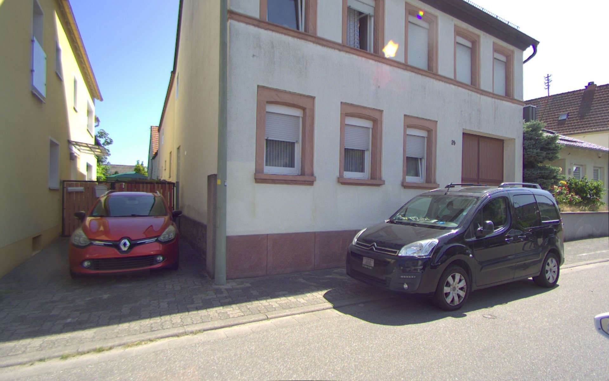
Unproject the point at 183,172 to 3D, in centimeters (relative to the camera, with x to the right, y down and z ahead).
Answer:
(-408, -63, 1031)

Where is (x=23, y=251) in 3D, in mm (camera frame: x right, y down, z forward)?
(-5932, 1177, 6537)

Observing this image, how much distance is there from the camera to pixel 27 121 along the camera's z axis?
6601 mm

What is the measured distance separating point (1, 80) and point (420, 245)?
7260mm

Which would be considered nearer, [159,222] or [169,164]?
[159,222]

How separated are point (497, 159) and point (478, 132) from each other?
1406 millimetres

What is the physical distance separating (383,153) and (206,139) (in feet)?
13.5

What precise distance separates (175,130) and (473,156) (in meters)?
10.7

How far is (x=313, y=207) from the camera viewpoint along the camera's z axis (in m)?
6.49

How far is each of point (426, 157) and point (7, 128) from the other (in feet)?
29.5

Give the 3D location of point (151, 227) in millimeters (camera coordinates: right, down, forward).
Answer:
(-2739, 595, 5514)

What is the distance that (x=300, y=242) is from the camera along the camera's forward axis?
628 centimetres

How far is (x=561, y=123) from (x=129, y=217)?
31.8m

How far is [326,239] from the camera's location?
260 inches

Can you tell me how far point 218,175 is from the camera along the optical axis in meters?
5.25

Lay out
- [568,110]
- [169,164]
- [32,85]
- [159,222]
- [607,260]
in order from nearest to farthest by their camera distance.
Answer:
1. [159,222]
2. [32,85]
3. [607,260]
4. [169,164]
5. [568,110]

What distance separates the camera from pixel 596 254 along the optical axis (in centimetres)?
897

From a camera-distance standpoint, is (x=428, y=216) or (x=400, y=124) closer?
(x=428, y=216)

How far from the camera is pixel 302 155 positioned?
6.43 metres

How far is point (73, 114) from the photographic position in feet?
38.4

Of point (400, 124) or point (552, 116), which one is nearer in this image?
point (400, 124)

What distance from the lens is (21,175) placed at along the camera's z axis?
6.27m

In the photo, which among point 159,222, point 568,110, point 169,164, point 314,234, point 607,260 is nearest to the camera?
point 159,222
